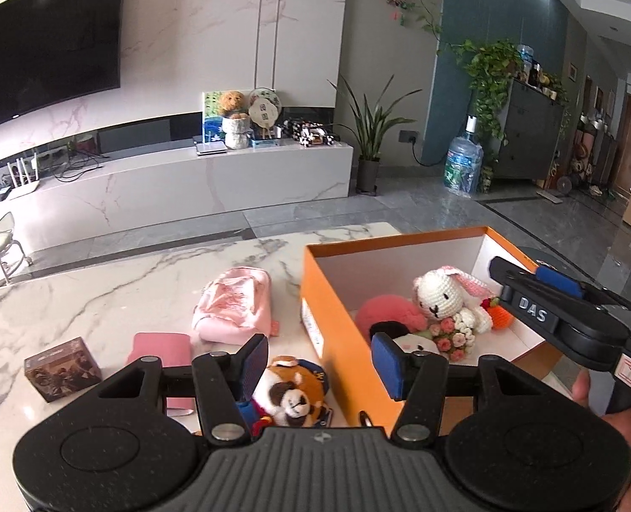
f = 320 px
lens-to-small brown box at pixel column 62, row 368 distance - 25 centimetres
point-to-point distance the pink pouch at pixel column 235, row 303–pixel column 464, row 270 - 35 centimetres
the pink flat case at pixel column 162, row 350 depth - 32 centimetres
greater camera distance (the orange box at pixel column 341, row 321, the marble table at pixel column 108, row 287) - the marble table
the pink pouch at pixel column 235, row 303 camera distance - 38 centimetres
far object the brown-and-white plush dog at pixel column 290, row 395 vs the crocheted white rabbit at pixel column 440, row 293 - the crocheted white rabbit
